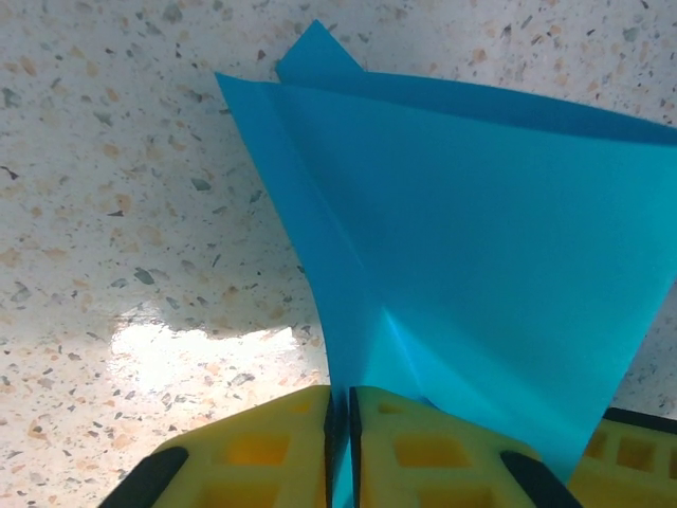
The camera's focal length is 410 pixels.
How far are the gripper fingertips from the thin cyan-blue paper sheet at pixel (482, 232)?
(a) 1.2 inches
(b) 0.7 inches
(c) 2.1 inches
(c) 2.1 inches
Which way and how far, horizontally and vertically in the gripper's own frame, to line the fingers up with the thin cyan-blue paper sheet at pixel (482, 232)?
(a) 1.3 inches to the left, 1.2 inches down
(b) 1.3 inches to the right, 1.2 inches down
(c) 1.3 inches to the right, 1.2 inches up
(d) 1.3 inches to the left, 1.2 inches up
(c) 1.3 inches to the right, 1.2 inches up
